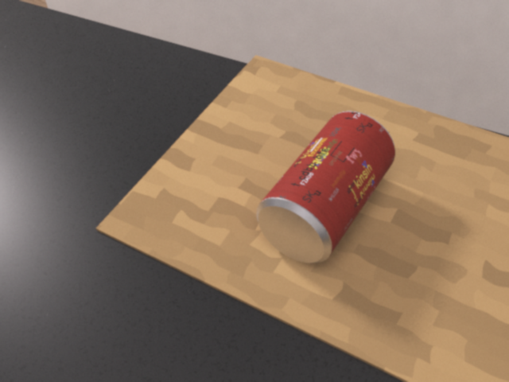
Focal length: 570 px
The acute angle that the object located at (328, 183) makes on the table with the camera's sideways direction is 57°.
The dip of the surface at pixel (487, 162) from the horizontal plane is 0°.
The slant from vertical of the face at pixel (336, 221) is 30°.
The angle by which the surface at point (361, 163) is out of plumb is 52°.
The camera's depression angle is 49°.
